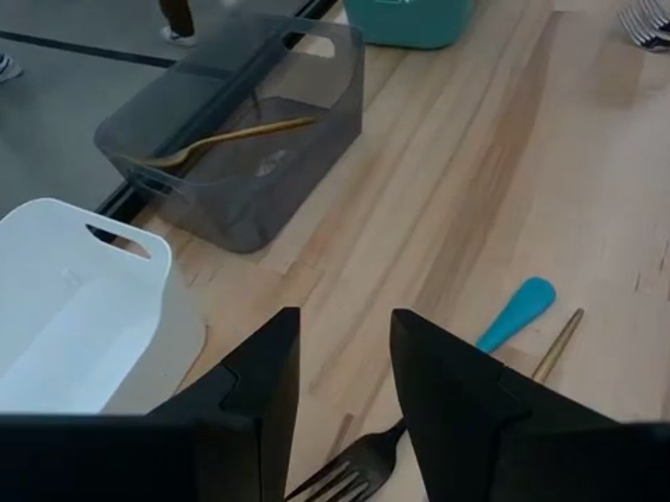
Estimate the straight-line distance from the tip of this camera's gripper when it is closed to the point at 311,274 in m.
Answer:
0.21

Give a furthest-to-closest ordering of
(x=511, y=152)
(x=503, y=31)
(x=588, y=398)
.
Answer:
(x=503, y=31) → (x=511, y=152) → (x=588, y=398)

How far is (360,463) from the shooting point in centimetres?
24.0

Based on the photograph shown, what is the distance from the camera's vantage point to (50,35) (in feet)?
8.79

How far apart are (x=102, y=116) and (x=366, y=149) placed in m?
2.04

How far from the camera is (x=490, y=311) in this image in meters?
0.29

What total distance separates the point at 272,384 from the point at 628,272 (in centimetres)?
29.5

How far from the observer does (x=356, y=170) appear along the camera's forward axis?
37.9 centimetres

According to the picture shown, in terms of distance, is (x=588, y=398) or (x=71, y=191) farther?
(x=71, y=191)

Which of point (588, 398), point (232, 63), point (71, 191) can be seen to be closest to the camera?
point (588, 398)

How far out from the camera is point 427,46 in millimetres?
465

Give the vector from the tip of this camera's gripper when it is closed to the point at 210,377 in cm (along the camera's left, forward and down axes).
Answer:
(2.4, -4.1, -0.1)

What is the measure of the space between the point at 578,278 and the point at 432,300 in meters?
0.09

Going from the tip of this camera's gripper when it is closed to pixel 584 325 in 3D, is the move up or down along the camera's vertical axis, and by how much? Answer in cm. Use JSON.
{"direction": "down", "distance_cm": 2.4}

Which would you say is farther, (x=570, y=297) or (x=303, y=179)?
(x=303, y=179)

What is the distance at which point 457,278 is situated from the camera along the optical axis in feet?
1.00

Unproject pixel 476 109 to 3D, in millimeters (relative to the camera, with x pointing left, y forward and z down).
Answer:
(-124, 406, -125)

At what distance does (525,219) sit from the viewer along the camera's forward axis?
1.068 ft

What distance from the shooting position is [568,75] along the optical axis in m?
0.41

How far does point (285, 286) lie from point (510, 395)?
26.0cm

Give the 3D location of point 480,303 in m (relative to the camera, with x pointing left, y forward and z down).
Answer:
(-0.092, 0.291, 0.033)

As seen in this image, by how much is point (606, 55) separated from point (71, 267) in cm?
49.2

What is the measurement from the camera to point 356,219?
34.7 cm

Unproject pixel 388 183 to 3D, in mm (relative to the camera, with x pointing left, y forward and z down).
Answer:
(-42, 366, -54)

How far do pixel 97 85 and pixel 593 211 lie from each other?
2468 mm

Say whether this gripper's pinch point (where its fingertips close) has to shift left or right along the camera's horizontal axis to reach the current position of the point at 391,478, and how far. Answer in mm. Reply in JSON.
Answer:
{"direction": "right", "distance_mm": 25}
